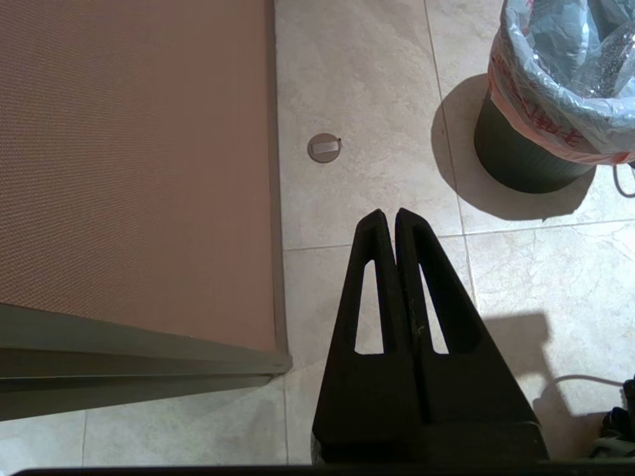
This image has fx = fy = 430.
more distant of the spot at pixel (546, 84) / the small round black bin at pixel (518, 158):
the small round black bin at pixel (518, 158)
